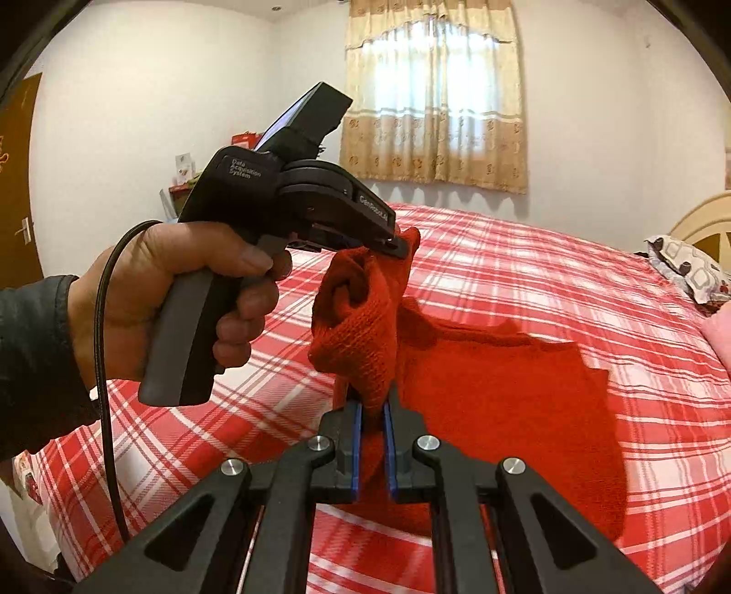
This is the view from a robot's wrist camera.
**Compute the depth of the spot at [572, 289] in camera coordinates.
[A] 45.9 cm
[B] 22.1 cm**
[A]

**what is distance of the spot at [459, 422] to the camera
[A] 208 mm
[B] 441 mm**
[A]

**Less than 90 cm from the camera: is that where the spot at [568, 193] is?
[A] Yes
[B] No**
[B]

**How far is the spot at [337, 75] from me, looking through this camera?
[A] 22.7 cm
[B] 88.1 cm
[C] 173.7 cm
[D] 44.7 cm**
[C]

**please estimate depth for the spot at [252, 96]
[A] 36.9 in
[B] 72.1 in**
[B]

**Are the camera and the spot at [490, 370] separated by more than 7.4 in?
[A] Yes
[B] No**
[A]

